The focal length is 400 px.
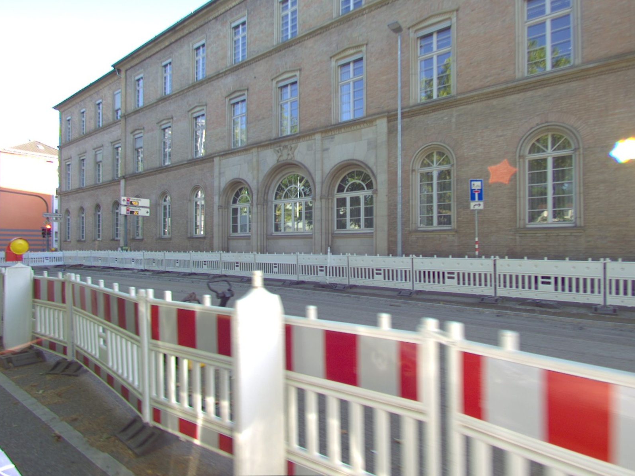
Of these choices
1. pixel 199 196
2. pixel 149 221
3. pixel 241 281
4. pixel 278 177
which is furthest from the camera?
pixel 149 221

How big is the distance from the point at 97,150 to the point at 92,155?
1.04m

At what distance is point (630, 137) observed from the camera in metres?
10.5

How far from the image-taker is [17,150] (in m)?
46.2

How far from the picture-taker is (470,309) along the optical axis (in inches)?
389

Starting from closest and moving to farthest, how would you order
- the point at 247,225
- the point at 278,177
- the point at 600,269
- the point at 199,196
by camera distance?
the point at 600,269 → the point at 278,177 → the point at 247,225 → the point at 199,196

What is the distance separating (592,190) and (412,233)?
16.4ft

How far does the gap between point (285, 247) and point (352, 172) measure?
4.53 m

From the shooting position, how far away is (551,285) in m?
9.63

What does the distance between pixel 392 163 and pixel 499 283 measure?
5.17m

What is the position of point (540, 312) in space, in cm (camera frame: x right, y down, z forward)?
(491, 160, 917)

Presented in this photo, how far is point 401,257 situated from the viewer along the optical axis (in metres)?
13.7

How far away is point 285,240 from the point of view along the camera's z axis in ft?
58.2

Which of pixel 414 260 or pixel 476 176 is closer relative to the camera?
pixel 414 260

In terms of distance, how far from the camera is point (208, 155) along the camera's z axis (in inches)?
814

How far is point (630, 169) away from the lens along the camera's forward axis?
1050 cm

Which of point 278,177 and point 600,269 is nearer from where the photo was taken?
point 600,269

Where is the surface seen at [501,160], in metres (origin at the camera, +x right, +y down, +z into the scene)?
(5.42, -2.23, 12.20)

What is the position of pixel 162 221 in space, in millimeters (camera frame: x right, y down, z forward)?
(-9540, -986, 23642)

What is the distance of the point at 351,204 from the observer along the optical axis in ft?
52.6

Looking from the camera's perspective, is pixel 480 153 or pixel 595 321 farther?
pixel 480 153

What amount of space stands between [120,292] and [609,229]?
1407 cm

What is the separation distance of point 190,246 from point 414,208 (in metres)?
12.9
